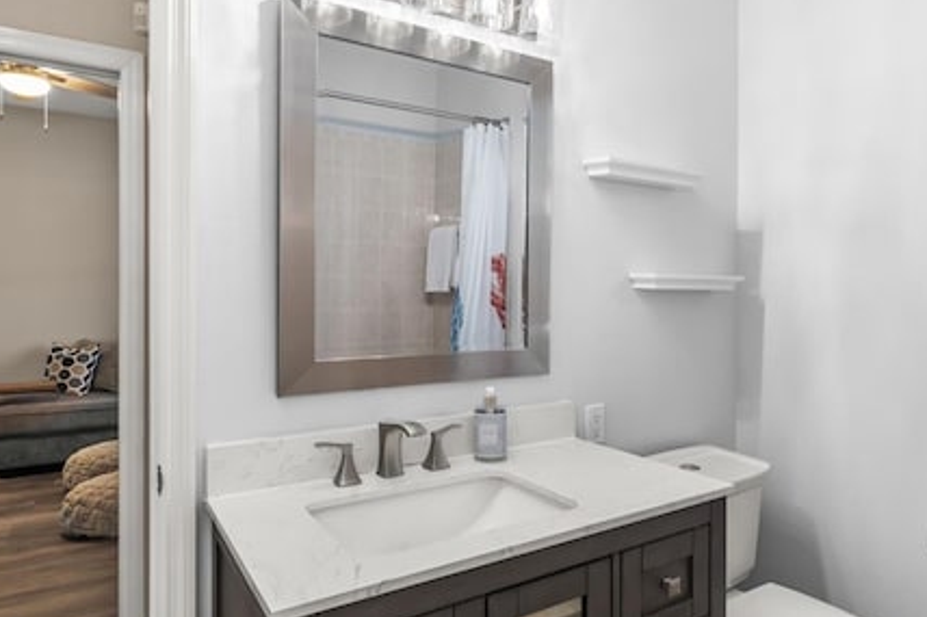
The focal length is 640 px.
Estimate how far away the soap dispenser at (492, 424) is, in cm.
154.4
